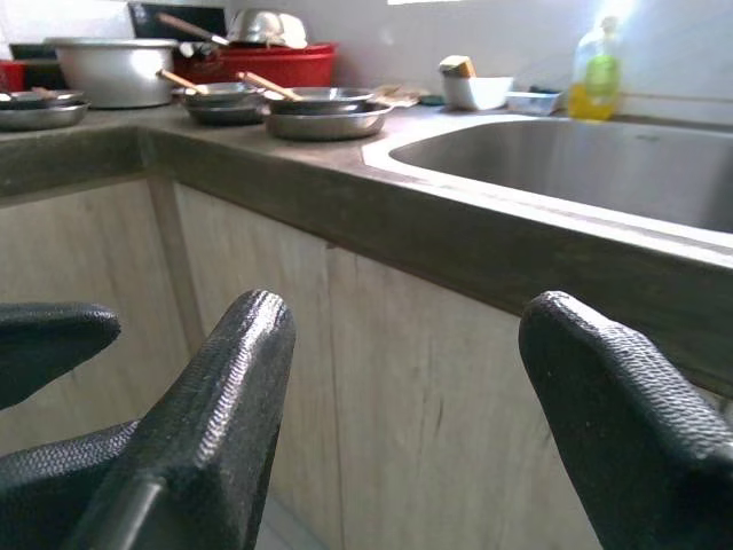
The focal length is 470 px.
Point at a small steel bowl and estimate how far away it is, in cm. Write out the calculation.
Location: (312, 102)
Opposite edges: (268, 101), (367, 101)
Size in the image = 367 − 268 = 99 px
Physical size ≈ 12.4 cm
Distance = focal length × physical size / size in the image = 470 × 12.4 / 99 = 58.9 cm
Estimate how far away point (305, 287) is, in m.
0.592
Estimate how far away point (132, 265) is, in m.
0.800
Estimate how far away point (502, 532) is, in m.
0.492
